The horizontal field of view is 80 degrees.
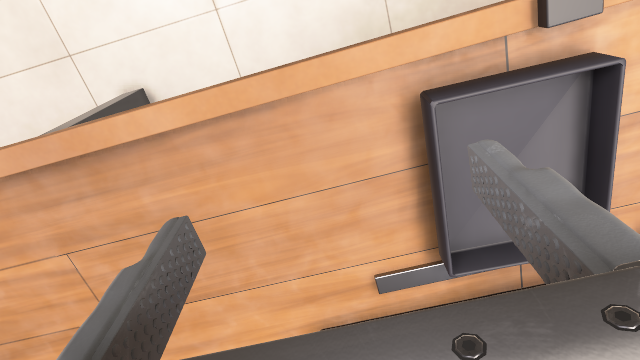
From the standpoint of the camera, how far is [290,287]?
524mm

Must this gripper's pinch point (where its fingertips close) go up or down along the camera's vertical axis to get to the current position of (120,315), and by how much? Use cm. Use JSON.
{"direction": "down", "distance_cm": 2.9}

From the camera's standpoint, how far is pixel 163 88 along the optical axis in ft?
3.749

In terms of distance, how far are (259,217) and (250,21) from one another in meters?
0.771

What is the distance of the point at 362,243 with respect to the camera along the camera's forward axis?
1.615 ft

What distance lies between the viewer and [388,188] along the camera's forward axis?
458 mm

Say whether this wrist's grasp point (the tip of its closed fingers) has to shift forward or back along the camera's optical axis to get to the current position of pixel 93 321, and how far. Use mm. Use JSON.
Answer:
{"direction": "back", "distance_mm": 46}

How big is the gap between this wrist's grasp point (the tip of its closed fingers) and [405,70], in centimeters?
28.8

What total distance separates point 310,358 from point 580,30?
17.70 inches

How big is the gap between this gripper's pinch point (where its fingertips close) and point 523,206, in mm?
71

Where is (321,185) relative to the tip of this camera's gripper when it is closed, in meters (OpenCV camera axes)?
(-0.001, -0.002, 0.304)

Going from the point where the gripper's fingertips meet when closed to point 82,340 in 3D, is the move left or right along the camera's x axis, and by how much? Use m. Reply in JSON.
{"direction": "left", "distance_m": 0.065}

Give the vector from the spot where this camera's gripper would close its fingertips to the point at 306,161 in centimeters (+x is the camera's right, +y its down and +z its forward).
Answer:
(-1.9, -3.0, 29.0)

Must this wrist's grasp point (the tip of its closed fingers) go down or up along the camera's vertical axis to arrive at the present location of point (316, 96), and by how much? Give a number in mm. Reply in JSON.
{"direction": "up", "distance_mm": 98}

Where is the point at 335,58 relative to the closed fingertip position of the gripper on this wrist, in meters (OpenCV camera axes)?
(0.012, -0.129, 0.229)

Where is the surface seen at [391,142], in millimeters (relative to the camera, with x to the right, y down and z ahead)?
(81, -42, 433)

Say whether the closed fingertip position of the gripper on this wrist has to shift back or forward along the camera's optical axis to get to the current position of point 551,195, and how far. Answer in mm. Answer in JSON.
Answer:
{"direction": "back", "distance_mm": 52}

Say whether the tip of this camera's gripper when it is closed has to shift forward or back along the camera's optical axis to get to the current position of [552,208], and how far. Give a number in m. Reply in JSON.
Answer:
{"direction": "back", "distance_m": 0.057}

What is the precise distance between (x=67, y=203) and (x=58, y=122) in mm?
903

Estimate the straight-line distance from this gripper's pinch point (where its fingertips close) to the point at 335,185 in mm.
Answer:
304
